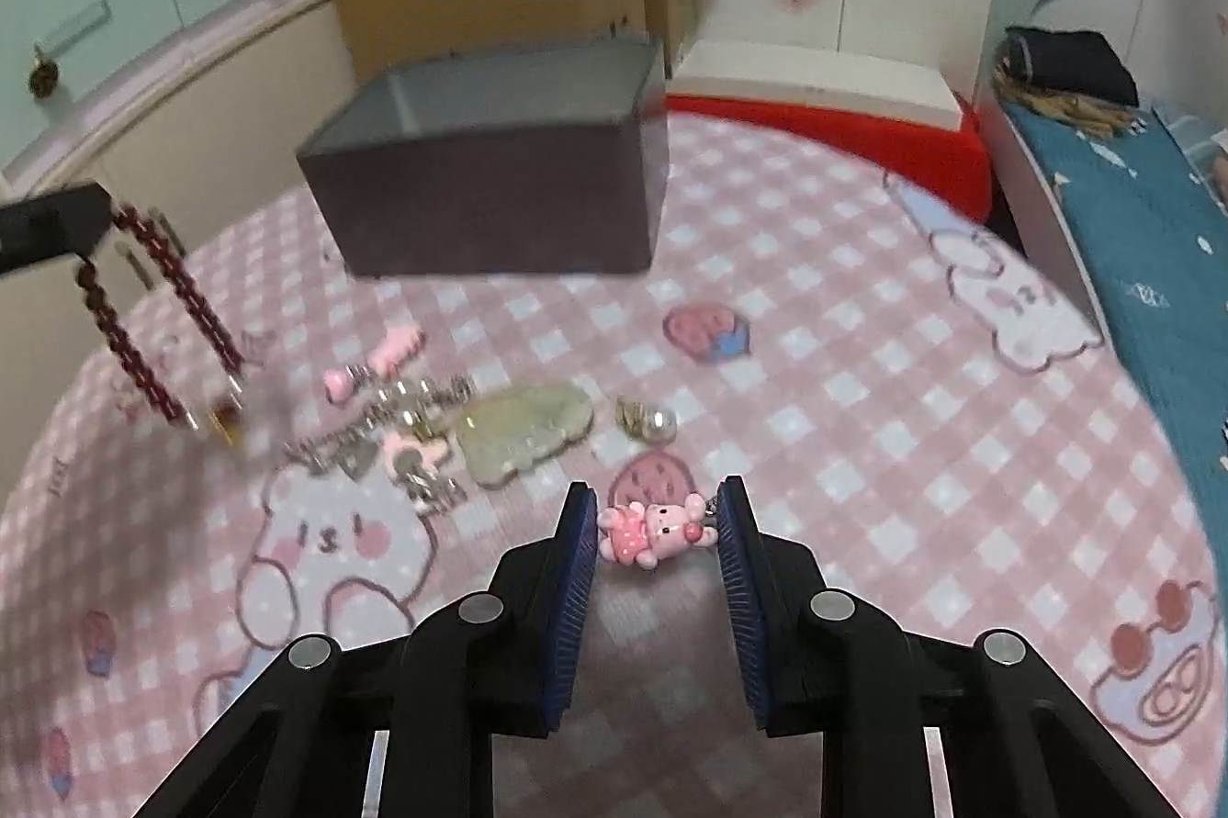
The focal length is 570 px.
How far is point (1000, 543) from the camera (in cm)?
13.8
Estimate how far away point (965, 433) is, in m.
0.163
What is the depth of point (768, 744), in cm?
11.2
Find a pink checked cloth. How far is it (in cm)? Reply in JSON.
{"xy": [845, 398], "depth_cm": 17.7}
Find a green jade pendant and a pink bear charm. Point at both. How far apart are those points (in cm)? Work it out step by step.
Green jade pendant: pixel (524, 431), depth ≈ 16.7 cm
Pink bear charm: pixel (651, 532), depth ≈ 13.1 cm
Difference across the image ≈ 4.3 cm
Depth difference = 16.7 - 13.1 = 3.6 cm
Distance = √(difference across the image² + depth difference²) = √(4.3² + 3.6²) = 5.6 cm
